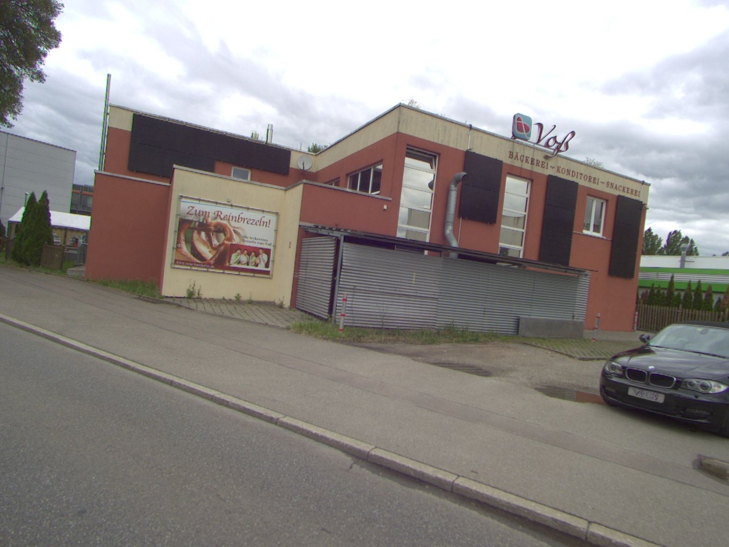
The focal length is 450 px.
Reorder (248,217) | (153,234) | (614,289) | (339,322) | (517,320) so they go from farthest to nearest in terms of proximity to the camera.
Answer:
(614,289) > (153,234) > (248,217) > (517,320) > (339,322)

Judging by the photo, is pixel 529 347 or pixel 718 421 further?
pixel 529 347

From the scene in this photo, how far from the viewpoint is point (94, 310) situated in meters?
10.8

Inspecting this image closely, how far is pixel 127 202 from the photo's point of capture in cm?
1743

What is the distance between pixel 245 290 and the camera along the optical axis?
49.9 feet

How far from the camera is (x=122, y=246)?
57.1 feet

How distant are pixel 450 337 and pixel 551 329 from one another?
4.35 meters

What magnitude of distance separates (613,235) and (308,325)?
1577 cm

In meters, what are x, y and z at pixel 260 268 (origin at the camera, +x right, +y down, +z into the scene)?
(-3.52, -0.17, 15.38)

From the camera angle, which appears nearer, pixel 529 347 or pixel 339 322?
pixel 339 322

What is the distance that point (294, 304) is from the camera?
13.8m

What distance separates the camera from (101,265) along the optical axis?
17135 mm

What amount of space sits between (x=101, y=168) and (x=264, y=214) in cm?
885

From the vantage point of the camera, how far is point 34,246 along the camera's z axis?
19.8 m

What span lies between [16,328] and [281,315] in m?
5.78

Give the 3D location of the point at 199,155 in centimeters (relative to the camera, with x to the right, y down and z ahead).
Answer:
(-740, -511, 2062)

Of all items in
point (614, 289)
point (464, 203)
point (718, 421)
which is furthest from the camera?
point (614, 289)

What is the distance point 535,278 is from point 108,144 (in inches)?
697

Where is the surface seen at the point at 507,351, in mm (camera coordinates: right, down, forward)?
(3484, 1834, 10799)

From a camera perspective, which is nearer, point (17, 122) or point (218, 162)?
point (218, 162)

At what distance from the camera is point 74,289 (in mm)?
14472

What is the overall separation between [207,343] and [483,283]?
8103 mm

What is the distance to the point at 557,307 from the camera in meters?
14.4
